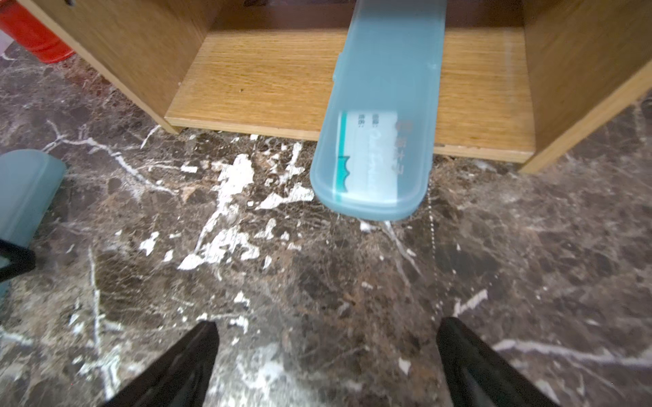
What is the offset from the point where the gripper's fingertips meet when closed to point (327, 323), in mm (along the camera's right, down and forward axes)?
(2, 24, 58)

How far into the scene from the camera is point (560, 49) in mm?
141

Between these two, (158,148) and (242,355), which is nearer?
(242,355)

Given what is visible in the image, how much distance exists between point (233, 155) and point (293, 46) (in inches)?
4.52

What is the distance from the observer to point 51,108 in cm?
28.6

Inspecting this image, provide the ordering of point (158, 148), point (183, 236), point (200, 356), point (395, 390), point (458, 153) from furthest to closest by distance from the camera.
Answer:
point (158, 148) > point (183, 236) > point (458, 153) > point (395, 390) > point (200, 356)

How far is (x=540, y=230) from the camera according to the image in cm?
15.3

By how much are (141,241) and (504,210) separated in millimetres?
288

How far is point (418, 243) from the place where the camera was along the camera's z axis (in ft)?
0.533

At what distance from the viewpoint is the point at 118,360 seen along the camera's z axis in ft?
0.544

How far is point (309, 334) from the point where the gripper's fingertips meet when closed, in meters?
0.066

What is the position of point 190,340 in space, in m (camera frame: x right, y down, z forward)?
(-0.047, 0.045, 0.080)

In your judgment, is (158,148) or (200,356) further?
(158,148)

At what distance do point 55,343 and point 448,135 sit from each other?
335 mm

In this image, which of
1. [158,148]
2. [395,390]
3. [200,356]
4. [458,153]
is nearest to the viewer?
[200,356]

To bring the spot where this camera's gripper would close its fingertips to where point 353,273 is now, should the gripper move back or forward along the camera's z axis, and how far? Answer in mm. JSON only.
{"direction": "forward", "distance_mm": 67}

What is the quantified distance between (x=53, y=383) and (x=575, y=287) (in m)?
0.361

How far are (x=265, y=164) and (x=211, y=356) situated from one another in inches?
5.72

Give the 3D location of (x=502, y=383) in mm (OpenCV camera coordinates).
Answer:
(49, 46, 62)

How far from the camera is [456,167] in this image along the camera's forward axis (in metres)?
0.178

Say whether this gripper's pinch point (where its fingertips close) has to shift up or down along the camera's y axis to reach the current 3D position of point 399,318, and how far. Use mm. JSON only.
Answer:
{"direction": "down", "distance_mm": 19}

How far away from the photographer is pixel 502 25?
7.52 inches

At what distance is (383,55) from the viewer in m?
0.178

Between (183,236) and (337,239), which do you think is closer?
(337,239)

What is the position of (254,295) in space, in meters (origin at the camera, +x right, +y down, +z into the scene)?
(-0.050, 0.062, 0.167)

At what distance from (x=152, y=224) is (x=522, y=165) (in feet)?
0.975

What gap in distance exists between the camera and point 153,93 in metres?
0.203
